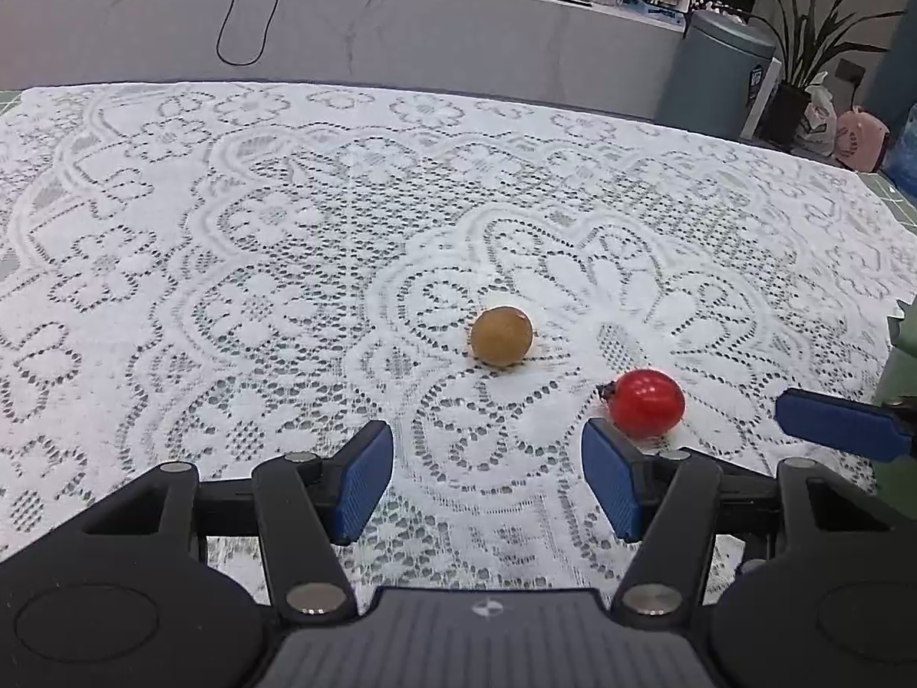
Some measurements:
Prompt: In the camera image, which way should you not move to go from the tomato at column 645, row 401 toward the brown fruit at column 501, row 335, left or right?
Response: right

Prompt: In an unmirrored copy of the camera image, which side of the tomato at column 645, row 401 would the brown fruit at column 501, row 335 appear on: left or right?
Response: left

